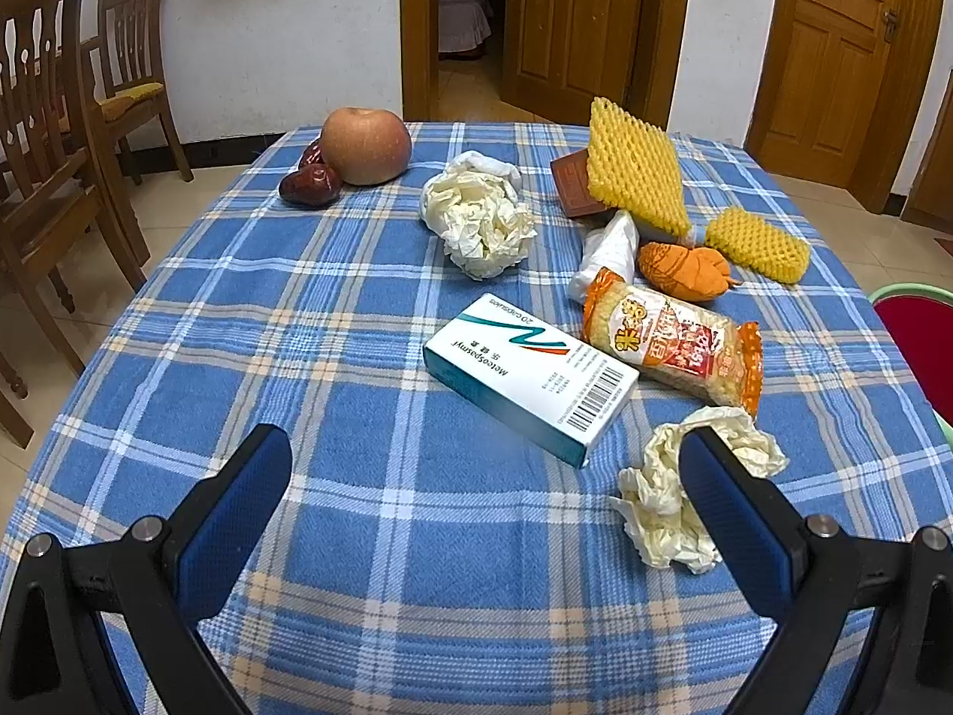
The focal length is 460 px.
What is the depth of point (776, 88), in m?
1.418
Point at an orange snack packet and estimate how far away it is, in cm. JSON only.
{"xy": [675, 351], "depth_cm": 20.8}
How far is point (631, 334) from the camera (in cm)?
21.6
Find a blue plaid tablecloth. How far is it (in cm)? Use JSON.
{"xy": [360, 550], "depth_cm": 15.3}
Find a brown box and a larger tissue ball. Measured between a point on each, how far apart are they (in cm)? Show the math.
Brown box: pixel (574, 186), depth ≈ 32.0 cm
Larger tissue ball: pixel (480, 220), depth ≈ 25.2 cm
Offset in the image plane ≈ 7.5 cm
Depth offset = 32.0 - 25.2 = 6.8 cm
Distance = sqrt(offset in the image plane^2 + depth offset^2) = sqrt(7.5^2 + 6.8^2) = 10.1 cm
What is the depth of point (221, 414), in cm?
19.6
